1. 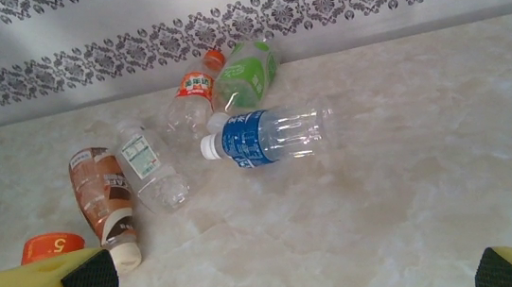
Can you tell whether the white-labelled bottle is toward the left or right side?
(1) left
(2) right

1

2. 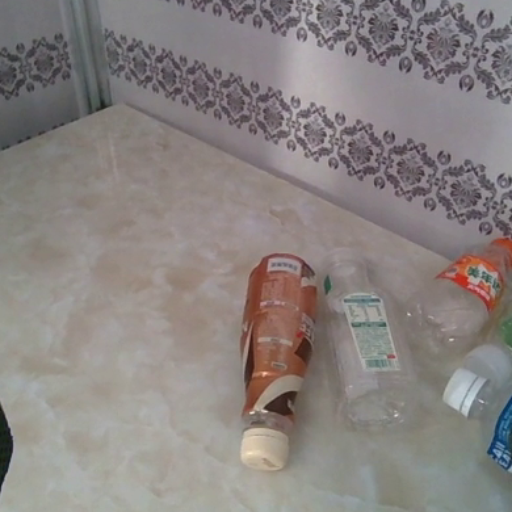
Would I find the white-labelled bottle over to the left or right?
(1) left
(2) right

2

